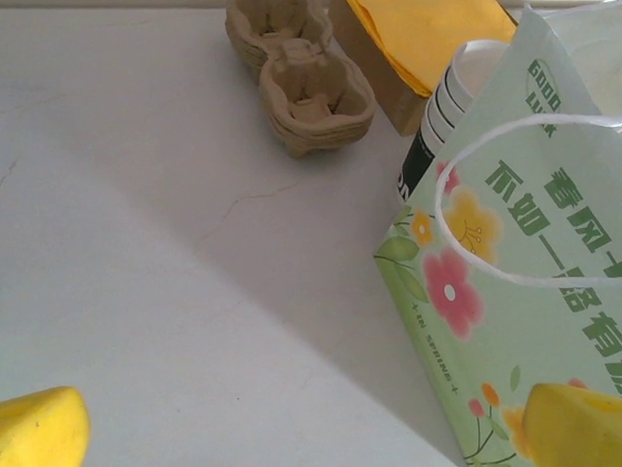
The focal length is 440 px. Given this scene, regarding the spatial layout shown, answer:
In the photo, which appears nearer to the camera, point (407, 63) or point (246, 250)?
point (246, 250)

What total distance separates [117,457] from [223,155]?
288 mm

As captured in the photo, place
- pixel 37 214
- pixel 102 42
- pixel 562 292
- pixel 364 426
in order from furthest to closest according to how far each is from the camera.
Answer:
pixel 102 42, pixel 37 214, pixel 364 426, pixel 562 292

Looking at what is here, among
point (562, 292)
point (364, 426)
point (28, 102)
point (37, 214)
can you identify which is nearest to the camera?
point (562, 292)

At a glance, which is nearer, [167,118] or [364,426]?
[364,426]

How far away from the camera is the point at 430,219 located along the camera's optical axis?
32.2cm

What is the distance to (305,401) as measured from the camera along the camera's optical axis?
348 millimetres

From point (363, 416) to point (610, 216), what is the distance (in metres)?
0.239

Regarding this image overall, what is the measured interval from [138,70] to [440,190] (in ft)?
1.239

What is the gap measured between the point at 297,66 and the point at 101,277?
27.5 centimetres

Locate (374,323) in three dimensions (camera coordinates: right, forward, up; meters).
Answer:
(0.057, 0.394, -0.081)

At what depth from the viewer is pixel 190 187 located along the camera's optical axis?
426 mm

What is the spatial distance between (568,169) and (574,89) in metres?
0.036

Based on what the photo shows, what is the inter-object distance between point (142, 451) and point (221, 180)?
250 mm

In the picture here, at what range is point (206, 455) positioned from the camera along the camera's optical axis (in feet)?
1.036

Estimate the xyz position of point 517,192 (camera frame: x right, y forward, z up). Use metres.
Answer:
(0.113, 0.241, 0.022)

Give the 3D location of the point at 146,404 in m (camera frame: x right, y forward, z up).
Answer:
(-0.126, 0.325, -0.130)

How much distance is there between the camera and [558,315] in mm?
232

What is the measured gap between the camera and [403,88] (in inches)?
19.00

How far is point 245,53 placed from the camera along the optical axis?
0.459 meters

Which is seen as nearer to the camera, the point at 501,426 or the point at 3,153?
the point at 501,426

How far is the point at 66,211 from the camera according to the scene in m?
0.388

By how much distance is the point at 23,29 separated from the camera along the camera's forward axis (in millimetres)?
486
